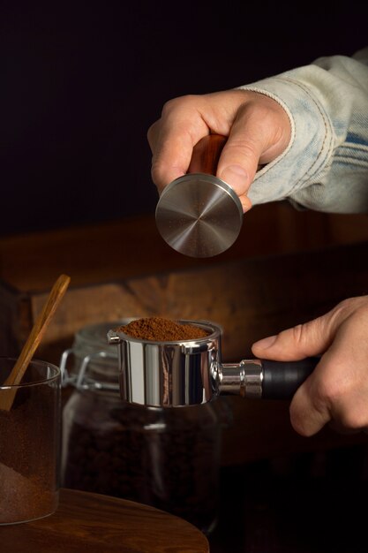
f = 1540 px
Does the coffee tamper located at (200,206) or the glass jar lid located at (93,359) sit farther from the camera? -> Probably the glass jar lid.
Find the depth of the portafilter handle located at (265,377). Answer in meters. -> 1.003 meters.
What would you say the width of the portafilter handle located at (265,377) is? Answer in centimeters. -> That'd be about 2.5 centimeters.
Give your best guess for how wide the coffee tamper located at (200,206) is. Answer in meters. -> Around 0.052 meters across.
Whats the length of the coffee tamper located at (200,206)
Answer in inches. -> It comes to about 3.0 inches.
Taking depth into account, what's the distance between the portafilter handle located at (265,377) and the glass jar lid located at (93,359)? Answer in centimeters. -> Best guess: 27.9 centimeters.
